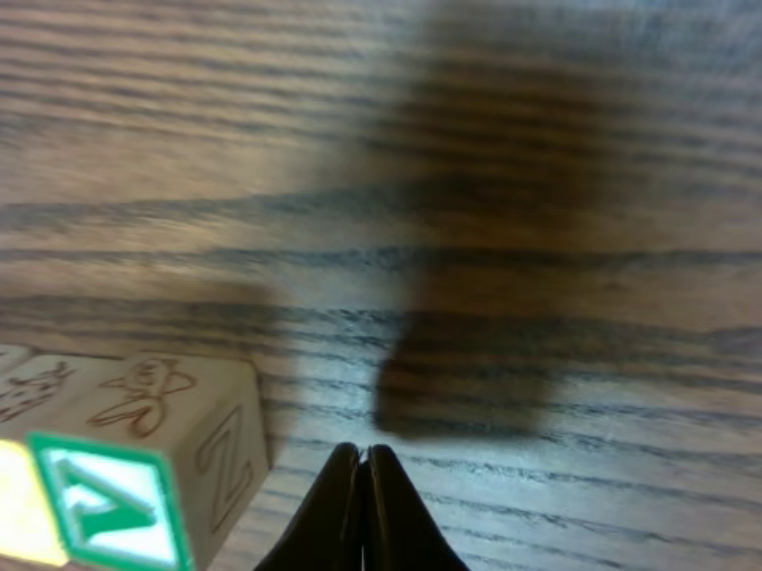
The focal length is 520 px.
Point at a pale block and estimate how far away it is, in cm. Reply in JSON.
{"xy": [151, 451], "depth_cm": 8.2}
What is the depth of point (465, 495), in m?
0.105
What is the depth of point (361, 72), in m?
0.082
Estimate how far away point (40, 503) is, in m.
0.094
